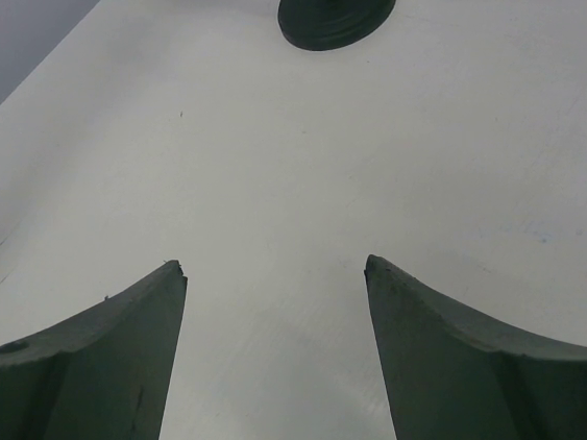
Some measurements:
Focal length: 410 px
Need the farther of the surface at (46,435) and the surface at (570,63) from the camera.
surface at (570,63)
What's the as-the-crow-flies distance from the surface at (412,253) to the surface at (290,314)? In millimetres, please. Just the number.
88
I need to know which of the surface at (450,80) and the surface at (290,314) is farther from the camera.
surface at (450,80)
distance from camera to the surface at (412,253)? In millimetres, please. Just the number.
261
